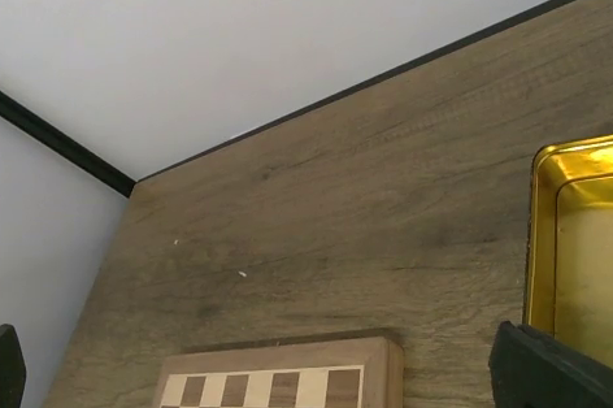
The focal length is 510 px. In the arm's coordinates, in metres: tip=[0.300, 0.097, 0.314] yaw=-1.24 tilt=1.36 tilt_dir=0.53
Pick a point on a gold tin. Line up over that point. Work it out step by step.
Gold tin: pixel (595, 293)
Spot straight below the gripper: below the picture
Offset right in the picture ≈ 0.041 m
Offset up in the picture ≈ 0.150 m
Picture right, in the arm's axes = (cos(yaw), sin(yaw)) = (cos(-1.24), sin(-1.24)) = (0.325, -0.946)
Picture up, in the arm's axes = (-sin(yaw), cos(yaw)) = (0.946, 0.325)
Move = offset right × picture right + offset up × picture up = 0.041 × (0.325, -0.946) + 0.150 × (0.946, 0.325) = (0.155, 0.010) m
New position = tip + move = (0.300, 0.097) + (0.155, 0.010) = (0.455, 0.107) m
Distance to move = √(0.155² + 0.010²) = 0.155 m
Lined up before moving (within 0.02 m)? 0.155 ≥ 0.02, so no
